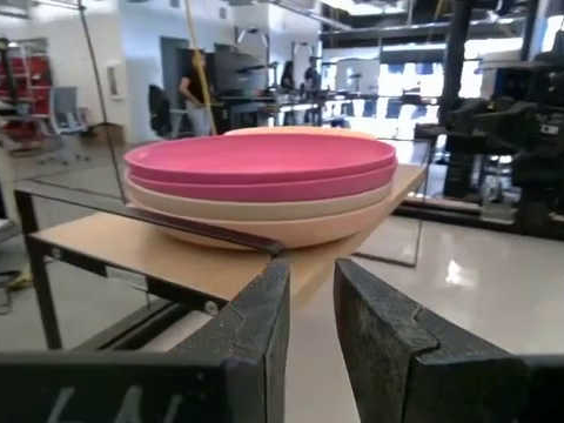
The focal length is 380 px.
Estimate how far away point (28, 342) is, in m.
1.607
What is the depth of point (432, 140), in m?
1.052
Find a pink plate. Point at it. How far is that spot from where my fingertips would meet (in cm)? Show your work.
Where the fingertips would meet: at (314, 282), depth ≈ 11.0 cm
Pink plate: at (264, 158), depth ≈ 35.8 cm
Forward = object depth - fingertip depth = 35.8 - 11.0 = 24.8 cm
Right of the fingertips ≈ -2.4 cm
Down from the fingertips ≈ -7.3 cm
Distance = sqrt(forward^2 + right^2 + down^2) = sqrt(24.8^2 + (-2.4)^2 + (-7.3)^2) = 26.0 cm
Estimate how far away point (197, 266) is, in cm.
22.1
